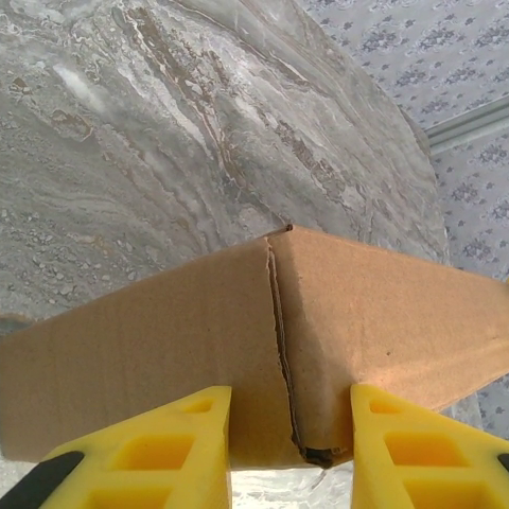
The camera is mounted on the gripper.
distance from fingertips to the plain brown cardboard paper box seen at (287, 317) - 2 cm.
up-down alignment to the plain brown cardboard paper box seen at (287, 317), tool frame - 2 cm up.
